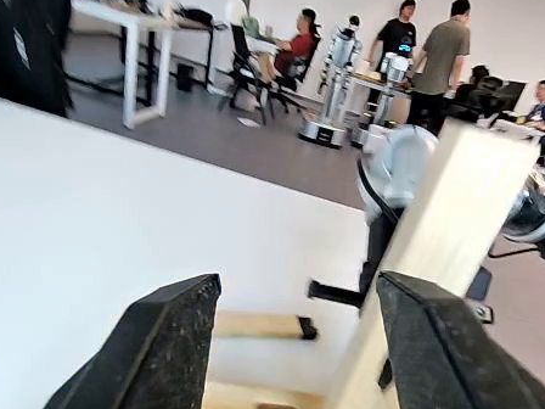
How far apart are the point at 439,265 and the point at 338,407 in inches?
3.53

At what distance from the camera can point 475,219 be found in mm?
159

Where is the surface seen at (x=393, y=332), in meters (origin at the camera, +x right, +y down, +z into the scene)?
(0.029, 0.031, 0.084)

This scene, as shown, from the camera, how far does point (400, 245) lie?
0.556 feet

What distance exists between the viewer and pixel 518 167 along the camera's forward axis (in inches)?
6.11

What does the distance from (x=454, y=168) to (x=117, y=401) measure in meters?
0.151

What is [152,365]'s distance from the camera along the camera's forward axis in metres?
0.060

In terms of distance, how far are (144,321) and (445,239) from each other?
13.8cm

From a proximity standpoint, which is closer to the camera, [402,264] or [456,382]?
[456,382]

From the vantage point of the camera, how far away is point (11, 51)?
89.5 cm

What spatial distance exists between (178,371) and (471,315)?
58mm

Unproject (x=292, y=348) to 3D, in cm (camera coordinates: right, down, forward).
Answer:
(1.9, 13.3, 32.4)

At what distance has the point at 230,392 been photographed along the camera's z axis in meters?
0.251

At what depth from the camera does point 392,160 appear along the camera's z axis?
0.277 metres

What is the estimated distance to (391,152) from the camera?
0.914 ft

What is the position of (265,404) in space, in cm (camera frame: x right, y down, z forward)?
(-0.5, 14.5, 25.0)

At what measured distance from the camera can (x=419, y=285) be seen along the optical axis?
0.081 metres

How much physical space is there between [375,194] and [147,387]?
24.2 centimetres

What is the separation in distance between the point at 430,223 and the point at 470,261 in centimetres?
2.6
